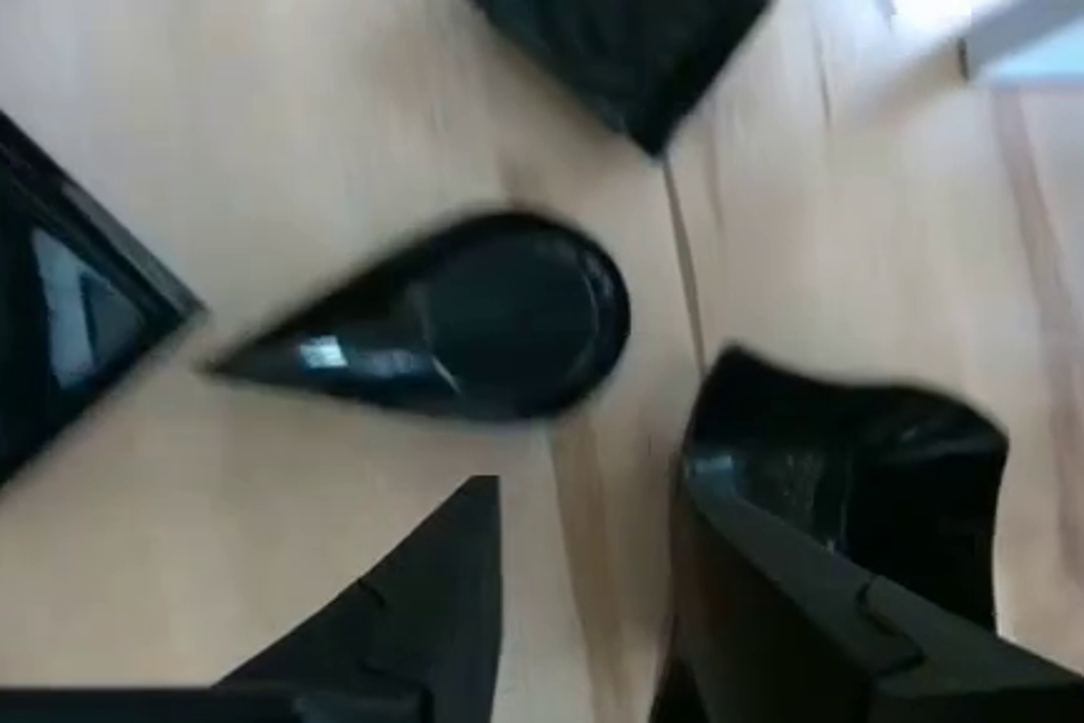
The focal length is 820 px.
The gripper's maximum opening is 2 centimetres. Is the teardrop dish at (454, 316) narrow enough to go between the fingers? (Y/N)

N

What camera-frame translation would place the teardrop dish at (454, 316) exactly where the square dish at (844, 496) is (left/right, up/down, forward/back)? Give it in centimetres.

9.1 centimetres right, 4.1 centimetres down and 1.7 centimetres forward

